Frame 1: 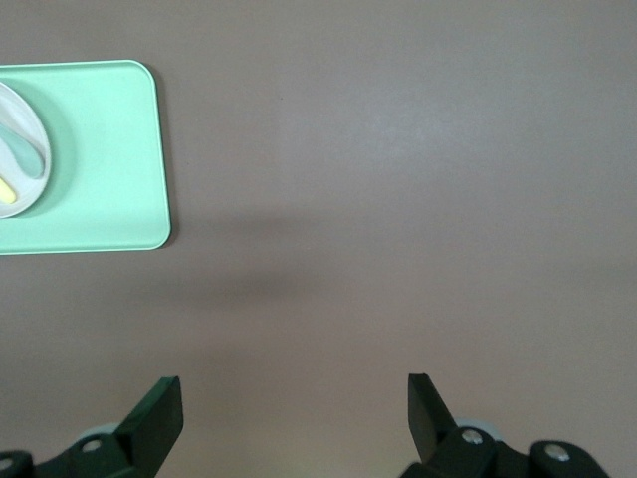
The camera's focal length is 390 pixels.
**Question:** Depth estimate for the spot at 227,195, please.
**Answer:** 56.2 cm

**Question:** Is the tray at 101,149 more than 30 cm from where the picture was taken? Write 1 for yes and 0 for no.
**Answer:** 1

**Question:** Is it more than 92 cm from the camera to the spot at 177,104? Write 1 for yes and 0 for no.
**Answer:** 0

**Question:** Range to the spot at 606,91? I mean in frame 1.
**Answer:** 51.9 cm

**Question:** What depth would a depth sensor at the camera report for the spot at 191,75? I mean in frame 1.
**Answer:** 53.2 cm

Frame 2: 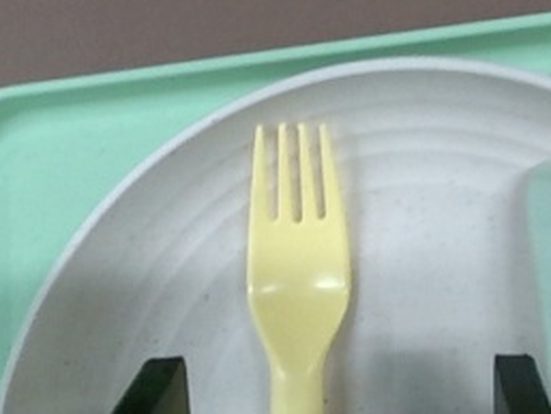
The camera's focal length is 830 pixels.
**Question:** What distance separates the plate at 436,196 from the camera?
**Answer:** 20.5 cm

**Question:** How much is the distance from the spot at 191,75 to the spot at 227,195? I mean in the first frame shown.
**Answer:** 17.3 cm

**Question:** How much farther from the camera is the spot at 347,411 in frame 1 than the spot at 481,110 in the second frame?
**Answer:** 42.6 cm

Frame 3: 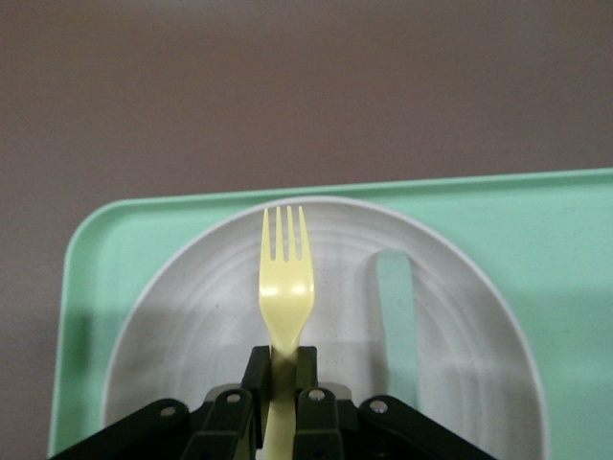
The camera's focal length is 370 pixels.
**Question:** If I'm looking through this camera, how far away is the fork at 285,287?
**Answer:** 16.1 cm

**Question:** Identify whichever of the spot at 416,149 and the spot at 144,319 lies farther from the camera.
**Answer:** the spot at 416,149

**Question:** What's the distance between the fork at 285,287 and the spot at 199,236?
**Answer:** 5.8 cm

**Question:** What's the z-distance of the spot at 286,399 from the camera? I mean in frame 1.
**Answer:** 61.8 cm

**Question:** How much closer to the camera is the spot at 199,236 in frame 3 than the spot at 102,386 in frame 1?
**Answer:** 43.6 cm

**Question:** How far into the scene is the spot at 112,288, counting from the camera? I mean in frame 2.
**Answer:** 21.9 cm

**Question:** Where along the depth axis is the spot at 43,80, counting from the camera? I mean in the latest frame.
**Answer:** 24.5 cm

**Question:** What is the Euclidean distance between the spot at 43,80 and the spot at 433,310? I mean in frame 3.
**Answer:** 28.6 cm

